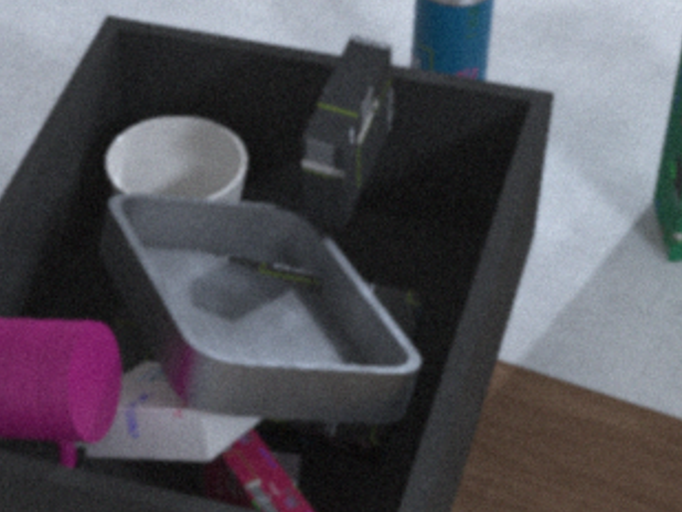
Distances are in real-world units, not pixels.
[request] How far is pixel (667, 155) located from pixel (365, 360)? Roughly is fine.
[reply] Roughly 1 foot.
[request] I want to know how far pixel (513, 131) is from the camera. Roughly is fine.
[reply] Roughly 4 feet.
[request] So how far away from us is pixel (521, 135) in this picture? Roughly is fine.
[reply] Roughly 4 feet.
